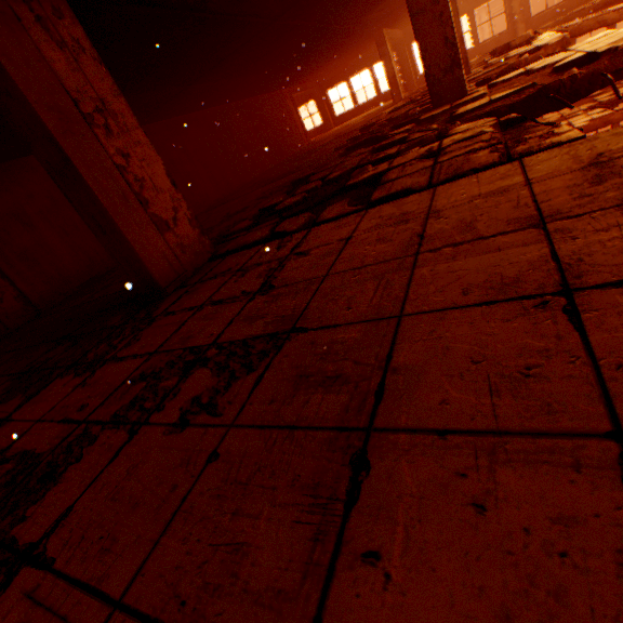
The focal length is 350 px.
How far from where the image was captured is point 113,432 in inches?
64.3

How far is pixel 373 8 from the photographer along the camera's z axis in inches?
381

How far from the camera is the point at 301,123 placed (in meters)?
17.4

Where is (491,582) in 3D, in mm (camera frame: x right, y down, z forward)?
(316, 476, 615)

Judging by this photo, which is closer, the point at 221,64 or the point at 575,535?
the point at 575,535

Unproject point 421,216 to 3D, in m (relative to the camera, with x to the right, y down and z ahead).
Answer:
(0.71, -0.62, 2.25)

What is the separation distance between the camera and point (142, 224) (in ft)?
11.1

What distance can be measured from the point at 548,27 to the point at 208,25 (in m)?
15.8

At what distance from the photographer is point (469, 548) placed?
669mm

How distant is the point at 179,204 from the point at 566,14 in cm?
2047

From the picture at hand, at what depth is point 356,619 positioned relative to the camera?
2.14ft

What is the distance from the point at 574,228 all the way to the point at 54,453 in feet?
8.43

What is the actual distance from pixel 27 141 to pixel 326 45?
452 inches

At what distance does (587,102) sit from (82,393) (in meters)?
19.3

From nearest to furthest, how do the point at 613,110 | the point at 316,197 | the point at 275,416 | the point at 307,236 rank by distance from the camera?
1. the point at 275,416
2. the point at 307,236
3. the point at 316,197
4. the point at 613,110

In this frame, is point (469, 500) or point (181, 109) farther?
point (181, 109)

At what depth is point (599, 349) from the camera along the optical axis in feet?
2.96

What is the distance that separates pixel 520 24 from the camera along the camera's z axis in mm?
15707

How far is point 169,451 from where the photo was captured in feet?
4.34

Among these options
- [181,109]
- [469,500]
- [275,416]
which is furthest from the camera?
[181,109]

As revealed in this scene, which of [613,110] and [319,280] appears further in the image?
[613,110]

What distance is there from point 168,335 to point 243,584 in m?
1.91

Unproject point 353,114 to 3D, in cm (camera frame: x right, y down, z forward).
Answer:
(245, -1167, 2038)
